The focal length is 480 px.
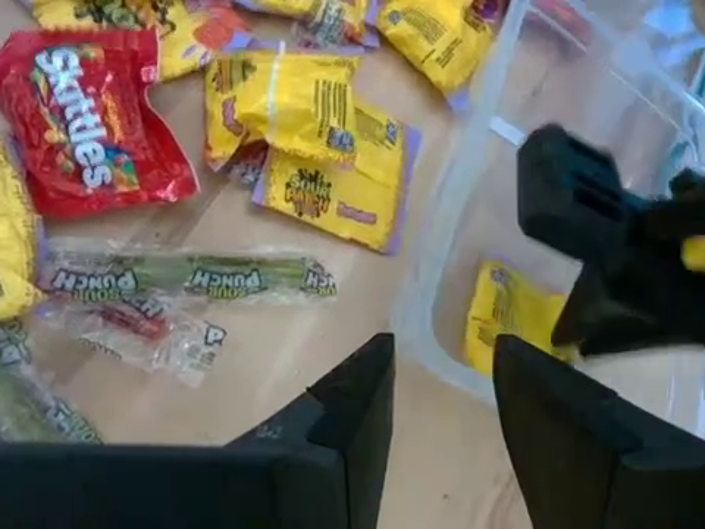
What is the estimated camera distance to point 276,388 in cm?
22.2

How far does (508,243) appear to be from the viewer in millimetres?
293

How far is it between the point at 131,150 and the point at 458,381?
19.6 centimetres

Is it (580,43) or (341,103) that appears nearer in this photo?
(341,103)

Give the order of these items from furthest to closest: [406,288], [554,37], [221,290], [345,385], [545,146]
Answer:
[554,37] → [406,288] → [221,290] → [545,146] → [345,385]

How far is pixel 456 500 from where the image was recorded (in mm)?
245

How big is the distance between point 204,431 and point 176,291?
6.1cm

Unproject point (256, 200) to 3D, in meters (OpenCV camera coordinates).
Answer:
(-0.045, -0.030, 0.231)

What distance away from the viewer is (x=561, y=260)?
1.013ft

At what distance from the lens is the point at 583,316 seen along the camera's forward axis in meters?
0.223

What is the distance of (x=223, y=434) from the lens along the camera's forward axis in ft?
0.690

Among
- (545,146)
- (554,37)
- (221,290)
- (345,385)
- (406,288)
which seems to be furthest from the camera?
(554,37)

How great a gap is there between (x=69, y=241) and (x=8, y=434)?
7.5cm

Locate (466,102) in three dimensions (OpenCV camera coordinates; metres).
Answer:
(0.073, -0.104, 0.300)

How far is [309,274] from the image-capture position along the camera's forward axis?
0.237m

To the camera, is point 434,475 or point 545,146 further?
point 434,475

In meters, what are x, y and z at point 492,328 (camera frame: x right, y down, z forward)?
(0.081, 0.037, 0.267)

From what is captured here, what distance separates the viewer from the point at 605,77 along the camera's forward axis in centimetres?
36.6

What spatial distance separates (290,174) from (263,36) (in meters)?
0.076

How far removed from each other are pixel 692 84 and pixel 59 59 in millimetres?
480

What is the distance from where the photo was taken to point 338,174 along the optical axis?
24.5 centimetres

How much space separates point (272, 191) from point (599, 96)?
0.281m

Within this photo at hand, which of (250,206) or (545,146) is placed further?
(250,206)
